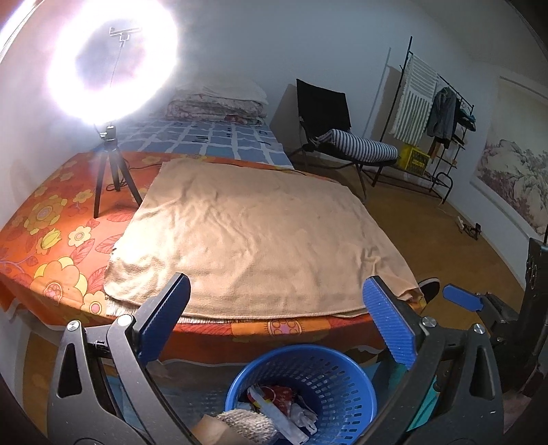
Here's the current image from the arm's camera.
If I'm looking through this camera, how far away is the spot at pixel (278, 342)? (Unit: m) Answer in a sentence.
Measured from the camera, the spot at pixel (278, 342) is 0.30m away.

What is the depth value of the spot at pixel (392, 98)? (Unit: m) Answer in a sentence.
The depth at the spot at pixel (392, 98) is 1.90m.

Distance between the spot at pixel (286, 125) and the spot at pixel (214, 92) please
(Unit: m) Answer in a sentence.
The distance separating the spot at pixel (286, 125) and the spot at pixel (214, 92) is roughly 0.88m.

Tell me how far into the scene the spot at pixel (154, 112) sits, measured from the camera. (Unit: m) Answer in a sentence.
Looking through the camera, the spot at pixel (154, 112) is about 1.22m away.

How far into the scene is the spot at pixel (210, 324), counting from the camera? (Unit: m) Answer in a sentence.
The spot at pixel (210, 324) lies at roughly 0.27m from the camera.

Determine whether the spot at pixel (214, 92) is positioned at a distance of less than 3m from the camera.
yes

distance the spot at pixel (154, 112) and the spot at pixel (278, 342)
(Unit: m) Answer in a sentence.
Taking depth into account, the spot at pixel (154, 112) and the spot at pixel (278, 342) are 1.59m apart.

